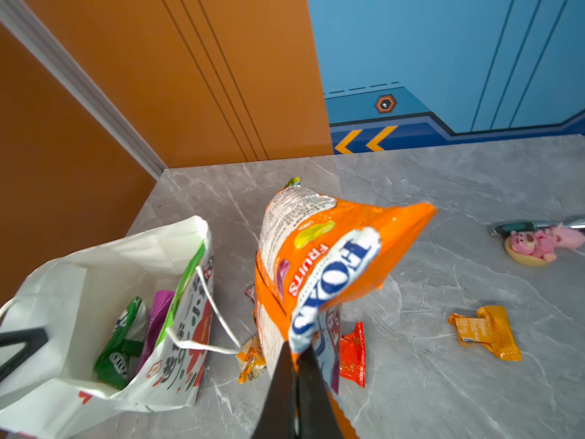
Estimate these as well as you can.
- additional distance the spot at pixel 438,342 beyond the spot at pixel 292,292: 300 mm
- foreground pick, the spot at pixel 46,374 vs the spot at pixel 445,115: the spot at pixel 46,374
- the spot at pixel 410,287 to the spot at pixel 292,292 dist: 420 mm
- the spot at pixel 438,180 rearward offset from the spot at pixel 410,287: 99 mm
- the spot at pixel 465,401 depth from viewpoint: 339 mm
